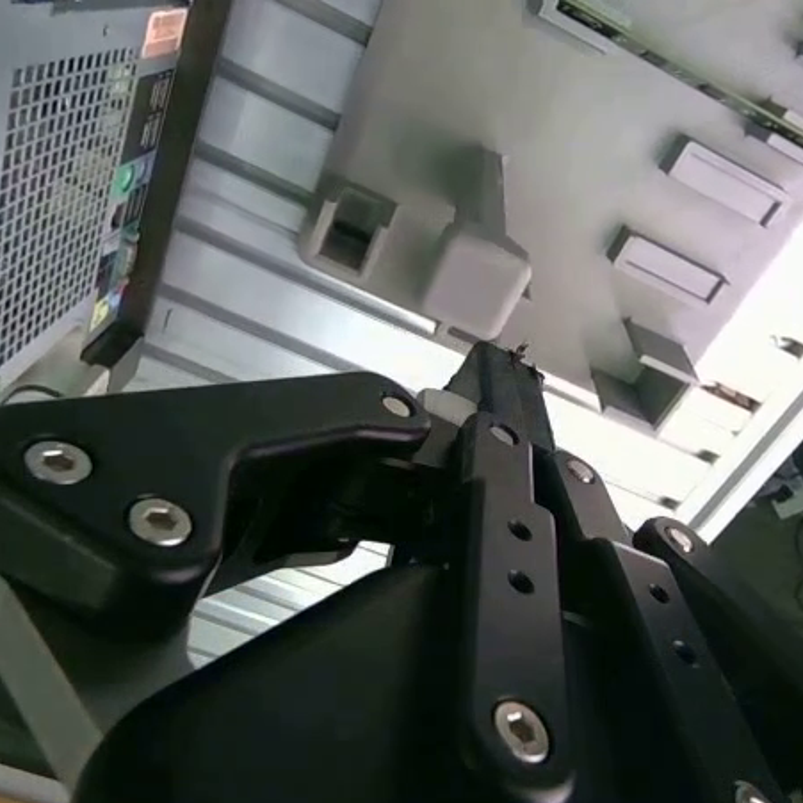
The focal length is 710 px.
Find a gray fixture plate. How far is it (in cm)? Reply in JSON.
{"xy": [460, 72], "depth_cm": 30.8}
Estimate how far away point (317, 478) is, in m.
0.105
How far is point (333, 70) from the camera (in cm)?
31.5
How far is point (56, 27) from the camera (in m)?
0.201
